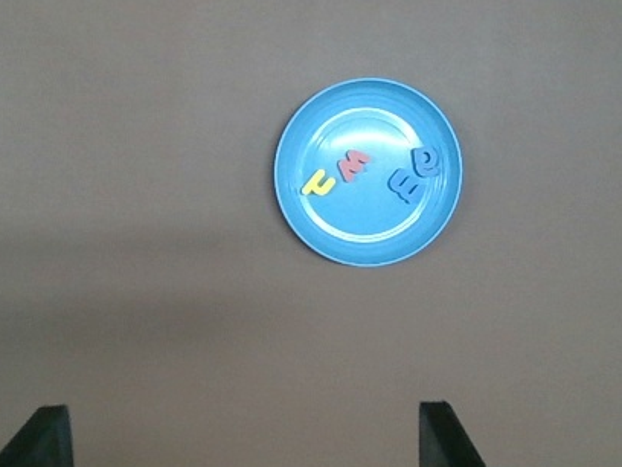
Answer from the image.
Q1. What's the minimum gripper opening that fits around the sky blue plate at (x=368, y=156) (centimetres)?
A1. 19.6 centimetres

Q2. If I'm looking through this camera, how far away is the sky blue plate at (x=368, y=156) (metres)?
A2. 0.634 metres

